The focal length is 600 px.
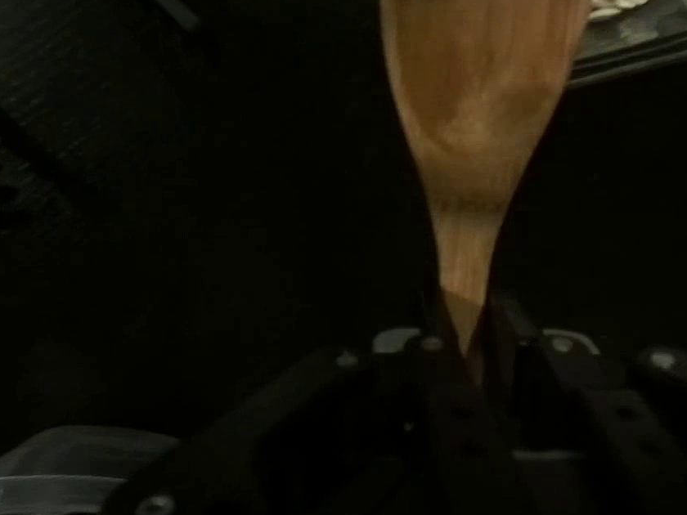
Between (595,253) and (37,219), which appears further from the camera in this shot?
(595,253)

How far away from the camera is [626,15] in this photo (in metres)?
0.28

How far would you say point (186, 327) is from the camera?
0.32 m

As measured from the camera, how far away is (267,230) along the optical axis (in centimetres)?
31.1

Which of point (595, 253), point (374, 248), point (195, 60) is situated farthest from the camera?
point (595, 253)

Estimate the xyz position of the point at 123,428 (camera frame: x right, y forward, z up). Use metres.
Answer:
(-0.122, 0.334, -0.095)

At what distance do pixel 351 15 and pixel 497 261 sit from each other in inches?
6.16

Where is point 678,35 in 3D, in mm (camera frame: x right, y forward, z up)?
(142, 255, 95)

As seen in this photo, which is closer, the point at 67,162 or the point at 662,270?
the point at 67,162

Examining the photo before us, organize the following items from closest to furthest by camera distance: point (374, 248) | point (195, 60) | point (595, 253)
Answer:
point (195, 60)
point (374, 248)
point (595, 253)

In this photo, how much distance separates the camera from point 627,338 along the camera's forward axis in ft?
1.25

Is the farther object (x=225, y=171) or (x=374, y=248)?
(x=374, y=248)

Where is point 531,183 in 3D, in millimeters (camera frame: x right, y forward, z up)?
(104, 331, 41)

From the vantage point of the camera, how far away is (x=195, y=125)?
0.29 m

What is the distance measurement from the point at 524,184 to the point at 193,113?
179mm

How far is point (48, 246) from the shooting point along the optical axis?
0.29 meters

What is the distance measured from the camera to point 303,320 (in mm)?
332

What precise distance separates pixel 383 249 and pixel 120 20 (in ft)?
0.55

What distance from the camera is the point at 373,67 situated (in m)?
0.29

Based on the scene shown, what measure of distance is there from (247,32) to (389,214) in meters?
0.12

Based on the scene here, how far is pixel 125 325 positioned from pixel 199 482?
0.24 m

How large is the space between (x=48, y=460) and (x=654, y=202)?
350 mm

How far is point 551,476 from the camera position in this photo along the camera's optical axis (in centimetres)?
9.0
